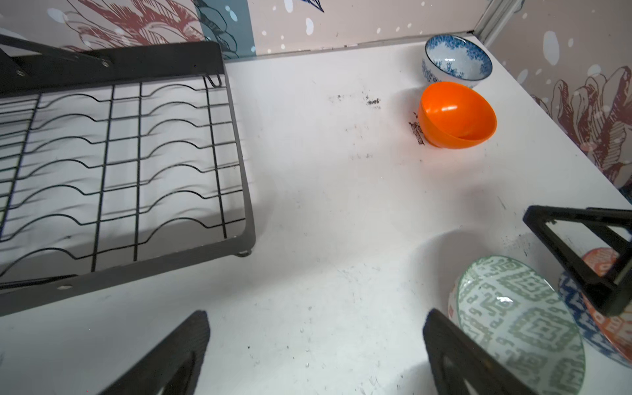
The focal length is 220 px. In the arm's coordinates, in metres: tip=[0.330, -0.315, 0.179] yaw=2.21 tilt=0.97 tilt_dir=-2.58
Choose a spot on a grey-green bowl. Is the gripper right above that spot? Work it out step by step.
Grey-green bowl: at (520, 328)
Spot straight below the gripper: (296, 321)
Error right in the picture: about 0.240 m
Error up in the picture: about -0.007 m
Picture right, in the arm's axes = (cos(yaw), sin(yaw)) = (cos(2.21), sin(2.21)) = (-0.597, 0.803)
Picture up, in the arm's axes = (-sin(yaw), cos(yaw)) = (-0.803, -0.597)
Move = error right * picture right + error up * picture up = 0.240 * (-0.597, 0.803) + (-0.007) * (-0.803, -0.597) = (-0.138, 0.197) m
Goal = tip + move = (0.330, -0.315) + (-0.138, 0.197) = (0.192, -0.118) m
Distance to move = sqrt((-0.138)^2 + 0.197^2) = 0.241 m
Lined up (within 0.02 m)? 0.241 >= 0.02, so no
